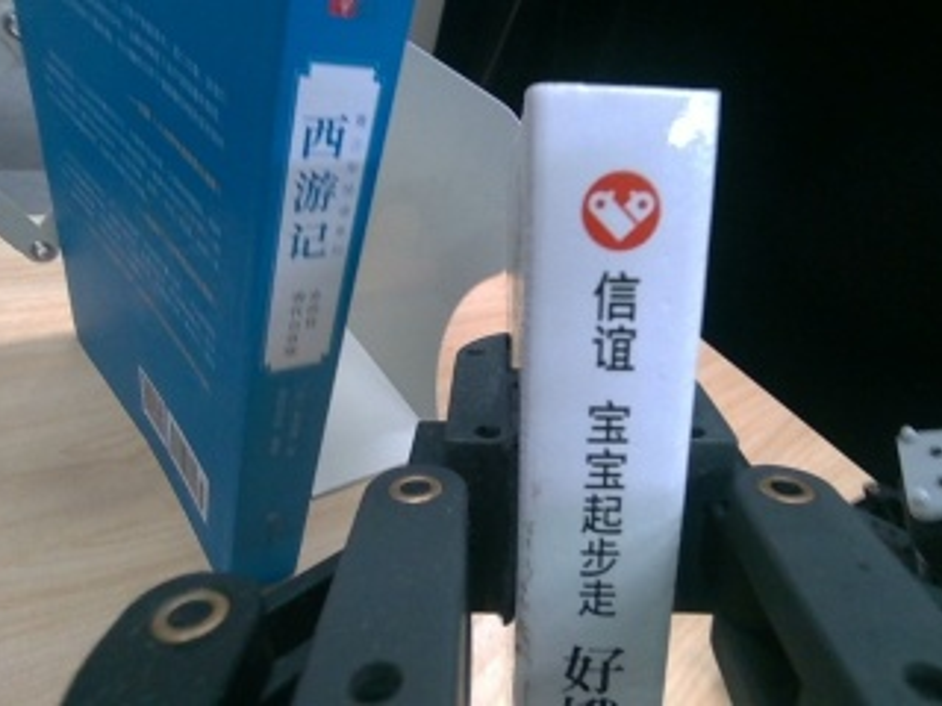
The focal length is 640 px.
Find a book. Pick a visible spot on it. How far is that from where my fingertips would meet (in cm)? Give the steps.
Where the fingertips would meet: pixel (554, 389), depth ≈ 11.2 cm
Book: pixel (616, 177), depth ≈ 6.3 cm
Ahead = object depth − fingertip depth = 6.3 − 11.2 = -4.9 cm
Right of the fingertips ≈ 0.1 cm
Down from the fingertips ≈ -2.4 cm
Straight-line distance = √(ahead² + right² + down²) = √((-4.9)² + 0.1² + (-2.4)²) = 5.5 cm
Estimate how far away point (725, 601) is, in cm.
7.7
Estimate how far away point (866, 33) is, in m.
0.843
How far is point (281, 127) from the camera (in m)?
0.132
